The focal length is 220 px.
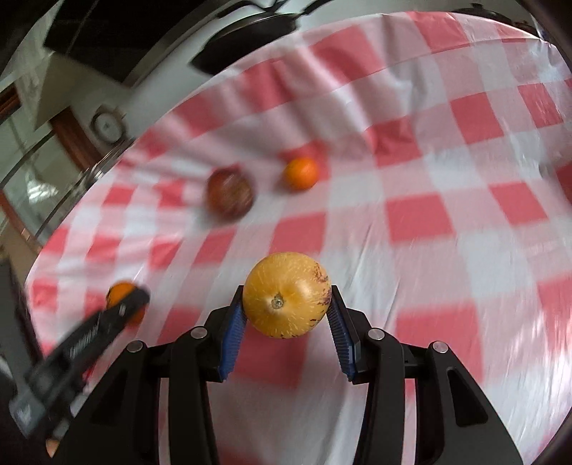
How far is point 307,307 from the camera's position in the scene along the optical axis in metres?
0.094

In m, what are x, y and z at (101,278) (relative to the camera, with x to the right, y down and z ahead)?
(-0.294, 0.065, 0.254)

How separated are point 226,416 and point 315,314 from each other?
108 millimetres

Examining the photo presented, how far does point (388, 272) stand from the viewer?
0.471ft

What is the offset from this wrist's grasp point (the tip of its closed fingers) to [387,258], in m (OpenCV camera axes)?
(0.074, -0.021, 0.022)

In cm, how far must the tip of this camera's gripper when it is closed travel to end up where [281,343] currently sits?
4.0

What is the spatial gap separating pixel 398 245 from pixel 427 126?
0.149 meters

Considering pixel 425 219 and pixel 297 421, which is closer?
pixel 297 421

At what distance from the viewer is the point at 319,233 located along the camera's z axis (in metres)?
0.201

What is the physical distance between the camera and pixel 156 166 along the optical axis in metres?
0.313

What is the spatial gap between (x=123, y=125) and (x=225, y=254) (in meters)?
1.131

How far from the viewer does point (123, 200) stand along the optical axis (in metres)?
0.306

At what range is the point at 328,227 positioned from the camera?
0.662 ft

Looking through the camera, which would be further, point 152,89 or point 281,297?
point 152,89

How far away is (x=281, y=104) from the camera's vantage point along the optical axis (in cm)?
21.2

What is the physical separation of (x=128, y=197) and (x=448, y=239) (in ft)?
1.460

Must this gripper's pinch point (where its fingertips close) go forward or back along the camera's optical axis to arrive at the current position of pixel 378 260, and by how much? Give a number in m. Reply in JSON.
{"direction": "forward", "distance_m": 0.025}

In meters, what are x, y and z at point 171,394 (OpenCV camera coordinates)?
(-0.032, 0.044, 0.044)

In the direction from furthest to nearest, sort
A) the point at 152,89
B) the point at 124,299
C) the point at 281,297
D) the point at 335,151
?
the point at 152,89 > the point at 335,151 > the point at 124,299 > the point at 281,297

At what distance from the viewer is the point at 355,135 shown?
221mm

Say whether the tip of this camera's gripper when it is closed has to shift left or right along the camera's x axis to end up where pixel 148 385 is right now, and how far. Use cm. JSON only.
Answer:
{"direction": "left", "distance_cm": 4.7}

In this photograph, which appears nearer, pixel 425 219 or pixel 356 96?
pixel 425 219

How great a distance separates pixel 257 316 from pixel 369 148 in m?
0.224

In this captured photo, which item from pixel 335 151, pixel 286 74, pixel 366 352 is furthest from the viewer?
pixel 335 151

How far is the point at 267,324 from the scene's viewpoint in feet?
0.308

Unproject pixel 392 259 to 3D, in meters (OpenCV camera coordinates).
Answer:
(0.078, 0.016, 0.149)
